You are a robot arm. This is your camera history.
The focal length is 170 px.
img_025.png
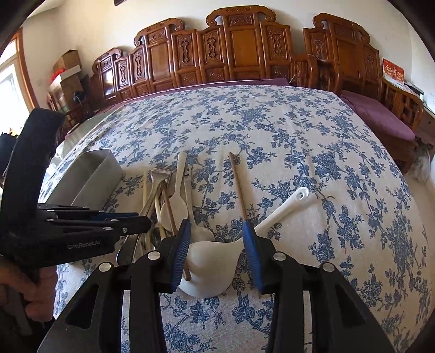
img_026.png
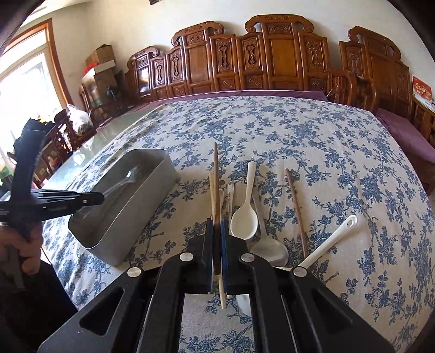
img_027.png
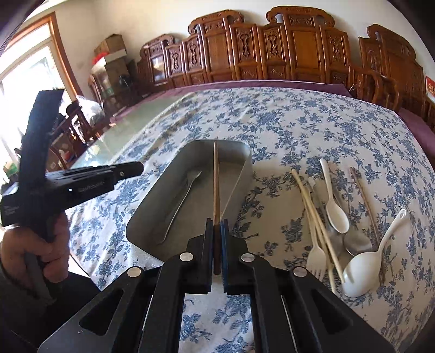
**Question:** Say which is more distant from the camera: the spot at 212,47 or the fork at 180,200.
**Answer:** The spot at 212,47

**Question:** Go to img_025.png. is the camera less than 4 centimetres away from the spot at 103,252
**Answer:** No

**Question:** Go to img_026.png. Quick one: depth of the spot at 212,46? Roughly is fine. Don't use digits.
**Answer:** One hundred three centimetres

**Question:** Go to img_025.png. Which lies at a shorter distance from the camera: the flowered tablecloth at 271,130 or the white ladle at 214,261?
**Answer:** The white ladle

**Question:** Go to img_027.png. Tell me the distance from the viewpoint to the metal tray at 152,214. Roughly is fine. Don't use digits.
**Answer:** Twenty-four centimetres

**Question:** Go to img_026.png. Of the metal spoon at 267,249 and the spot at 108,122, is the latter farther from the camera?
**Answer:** Yes

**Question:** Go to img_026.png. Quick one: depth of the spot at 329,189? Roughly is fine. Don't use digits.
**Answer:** Twenty-one centimetres

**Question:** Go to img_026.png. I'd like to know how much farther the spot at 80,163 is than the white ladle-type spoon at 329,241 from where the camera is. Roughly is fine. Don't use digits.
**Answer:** Thirty-five centimetres

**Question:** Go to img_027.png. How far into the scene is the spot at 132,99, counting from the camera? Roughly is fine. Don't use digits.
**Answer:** One hundred fifty-four centimetres

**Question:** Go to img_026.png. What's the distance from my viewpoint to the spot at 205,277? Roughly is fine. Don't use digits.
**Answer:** Seven centimetres

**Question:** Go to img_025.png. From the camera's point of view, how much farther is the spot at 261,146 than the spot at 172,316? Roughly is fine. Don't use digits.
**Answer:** Fifteen centimetres

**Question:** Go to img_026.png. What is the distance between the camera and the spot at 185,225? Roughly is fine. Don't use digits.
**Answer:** Twenty-two centimetres

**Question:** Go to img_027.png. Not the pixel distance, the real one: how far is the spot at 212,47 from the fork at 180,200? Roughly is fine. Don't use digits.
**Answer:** One hundred forty-one centimetres

